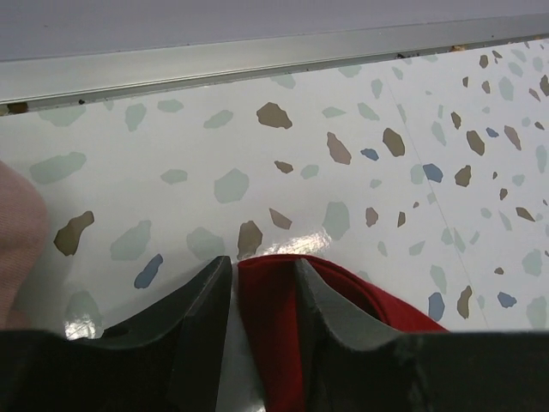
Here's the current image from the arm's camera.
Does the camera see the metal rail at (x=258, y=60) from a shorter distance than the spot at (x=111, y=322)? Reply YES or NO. NO.
